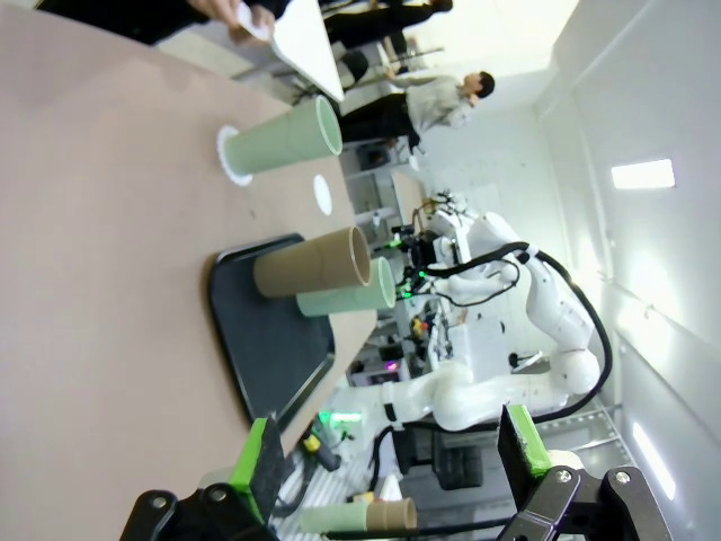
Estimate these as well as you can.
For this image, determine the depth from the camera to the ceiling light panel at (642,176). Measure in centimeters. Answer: Depth: 267cm.
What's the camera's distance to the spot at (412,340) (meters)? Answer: Looks like 2.50m.
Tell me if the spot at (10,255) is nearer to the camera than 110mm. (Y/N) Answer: N
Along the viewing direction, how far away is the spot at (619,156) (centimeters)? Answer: About 301cm from the camera.
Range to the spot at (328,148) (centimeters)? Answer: 54cm or so.
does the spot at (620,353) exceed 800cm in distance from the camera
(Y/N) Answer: N
